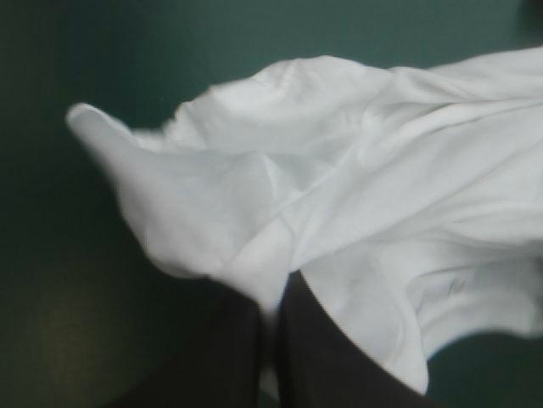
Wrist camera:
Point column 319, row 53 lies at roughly 298 millimetres from the camera.
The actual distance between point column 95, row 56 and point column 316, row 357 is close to 277 millimetres.
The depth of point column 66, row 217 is 284 millimetres.
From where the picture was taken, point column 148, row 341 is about 283 millimetres away.
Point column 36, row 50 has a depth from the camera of 287 millimetres.
